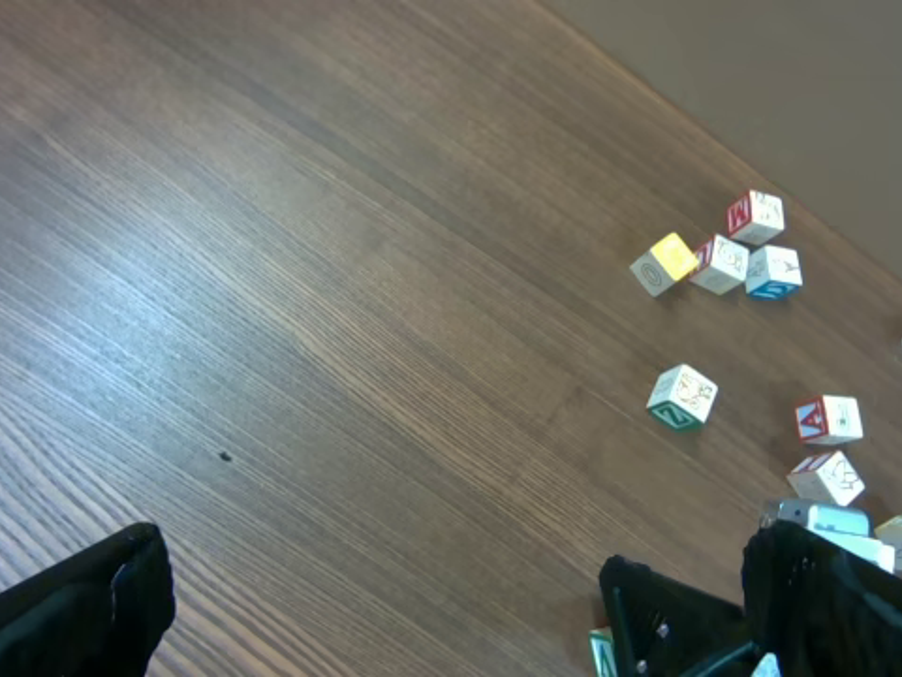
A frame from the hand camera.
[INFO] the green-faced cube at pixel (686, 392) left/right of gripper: right
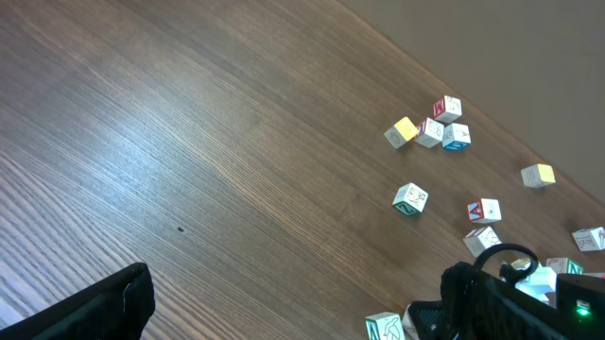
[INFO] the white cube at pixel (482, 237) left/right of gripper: right
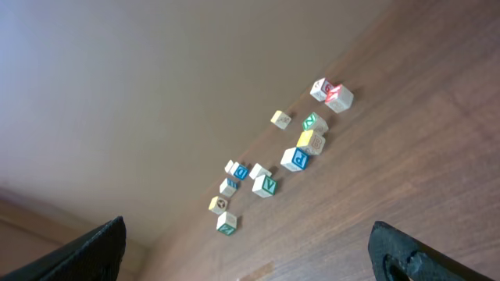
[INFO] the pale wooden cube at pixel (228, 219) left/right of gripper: left
